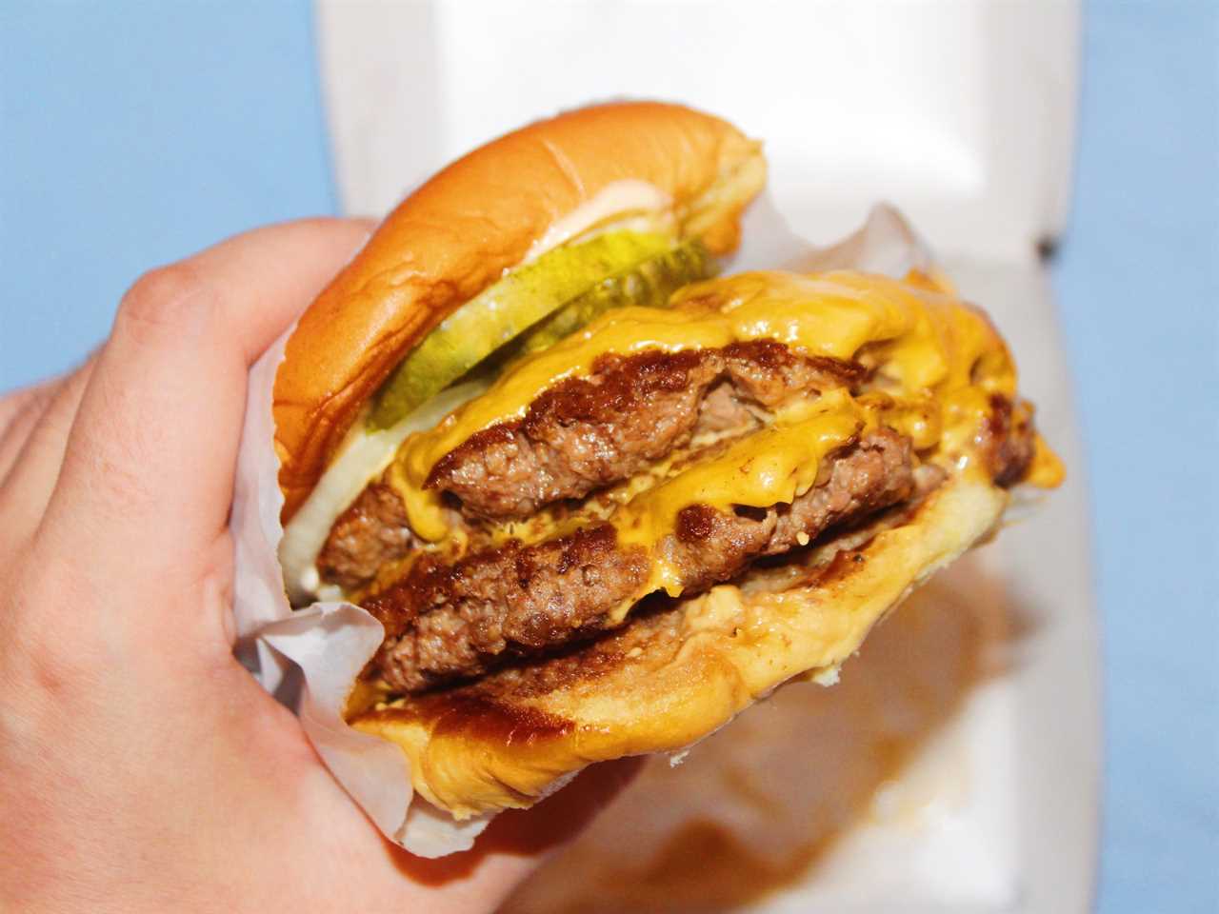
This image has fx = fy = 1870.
The green pickle seen at <541, 309> or the bottom bun seen at <674, 663>: which one's larger? Answer in a sentence.
The bigger one is the bottom bun.
Depth of the green pickle seen at <541, 309> from the viewer? I need it in millimetres. Tell me briefly.
Around 298 millimeters.
